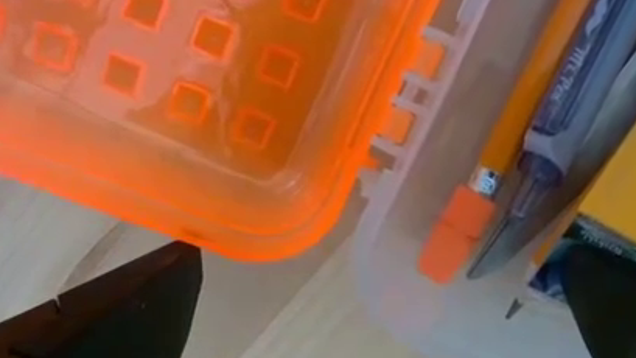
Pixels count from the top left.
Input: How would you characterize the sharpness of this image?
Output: The image is somewhat soft and blurry, with little fine detail.
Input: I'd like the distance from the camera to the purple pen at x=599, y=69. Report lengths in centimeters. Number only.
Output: 10.1
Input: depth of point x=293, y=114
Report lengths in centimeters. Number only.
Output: 12.5
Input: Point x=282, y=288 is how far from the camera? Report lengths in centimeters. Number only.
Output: 13.9
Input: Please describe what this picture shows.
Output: The picture shows an open plastic case with a translucent orange lid and a clear section holding a pencil, a pen and other items, resting on a light wood-grain surface, with dark gripper fingers at the lower edge.
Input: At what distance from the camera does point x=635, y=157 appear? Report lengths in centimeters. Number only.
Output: 9.0
